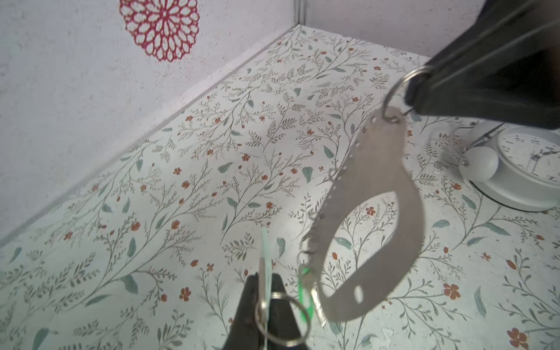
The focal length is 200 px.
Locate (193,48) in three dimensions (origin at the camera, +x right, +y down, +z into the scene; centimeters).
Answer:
(-17.4, -29.5, 49.7)

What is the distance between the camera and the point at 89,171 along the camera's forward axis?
0.44 m

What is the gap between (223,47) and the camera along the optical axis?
0.56m

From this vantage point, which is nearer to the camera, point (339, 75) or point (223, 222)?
point (223, 222)

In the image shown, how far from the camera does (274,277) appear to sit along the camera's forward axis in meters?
0.09

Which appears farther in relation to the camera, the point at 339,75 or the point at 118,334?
the point at 339,75

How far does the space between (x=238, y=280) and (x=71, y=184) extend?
42.4 cm

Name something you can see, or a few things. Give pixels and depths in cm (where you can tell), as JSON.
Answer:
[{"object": "pale-tagged key", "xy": [265, 260]}, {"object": "counter", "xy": [181, 181], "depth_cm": 38.3}, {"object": "small split ring", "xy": [395, 89]}, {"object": "green-tagged key", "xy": [304, 291]}]

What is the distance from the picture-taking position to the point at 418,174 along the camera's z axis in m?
0.33

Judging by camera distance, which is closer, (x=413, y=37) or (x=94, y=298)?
(x=94, y=298)

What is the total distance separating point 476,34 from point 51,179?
616 mm

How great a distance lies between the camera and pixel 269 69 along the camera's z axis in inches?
21.59

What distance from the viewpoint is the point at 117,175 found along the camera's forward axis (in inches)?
16.30

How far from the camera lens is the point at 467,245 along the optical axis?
0.27m

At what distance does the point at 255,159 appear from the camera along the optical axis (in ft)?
1.28

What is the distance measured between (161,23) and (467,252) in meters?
0.65

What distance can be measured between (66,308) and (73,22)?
429mm

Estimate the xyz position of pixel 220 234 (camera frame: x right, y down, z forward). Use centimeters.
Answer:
(-6.9, 9.4, 31.8)
